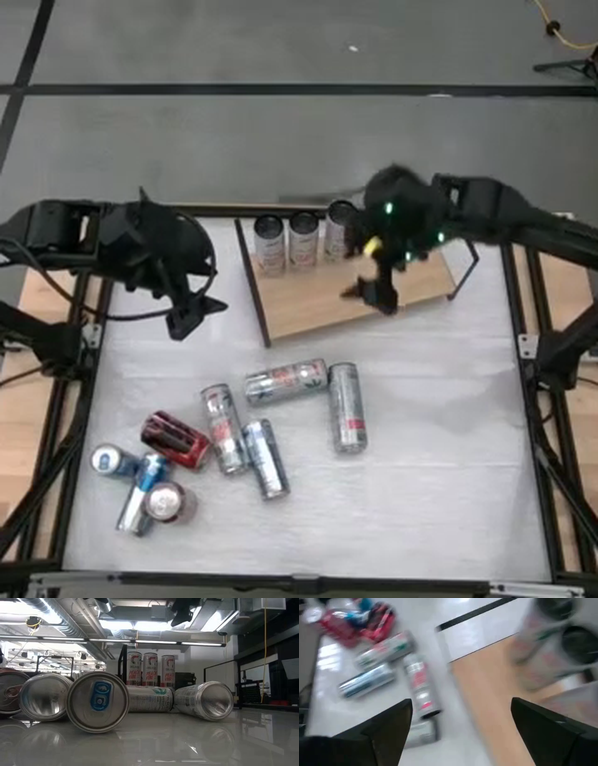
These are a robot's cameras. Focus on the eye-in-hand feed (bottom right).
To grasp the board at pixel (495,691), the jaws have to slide right.
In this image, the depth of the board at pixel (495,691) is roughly 0.333 meters.
